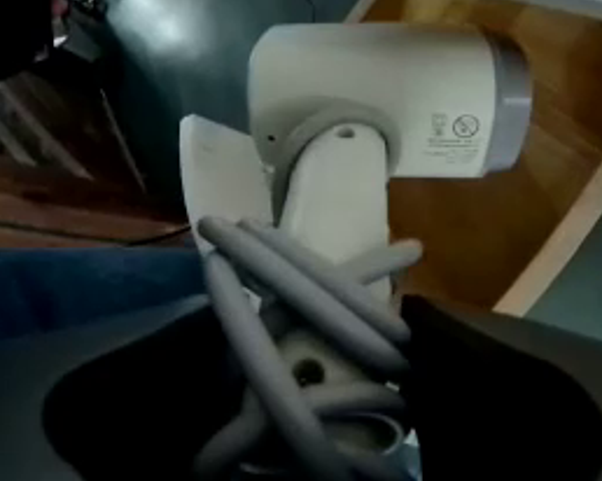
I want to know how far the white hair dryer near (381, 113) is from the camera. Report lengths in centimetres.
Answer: Around 11.9 centimetres.
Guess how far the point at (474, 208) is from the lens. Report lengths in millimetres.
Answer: It's 286 millimetres away.
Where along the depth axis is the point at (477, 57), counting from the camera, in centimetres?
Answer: Around 10.8 centimetres.
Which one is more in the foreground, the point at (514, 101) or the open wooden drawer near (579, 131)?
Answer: Closer: the point at (514, 101)
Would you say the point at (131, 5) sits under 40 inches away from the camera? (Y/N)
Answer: N
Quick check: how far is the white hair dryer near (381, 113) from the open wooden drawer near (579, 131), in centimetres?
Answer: I get 22.7 centimetres.
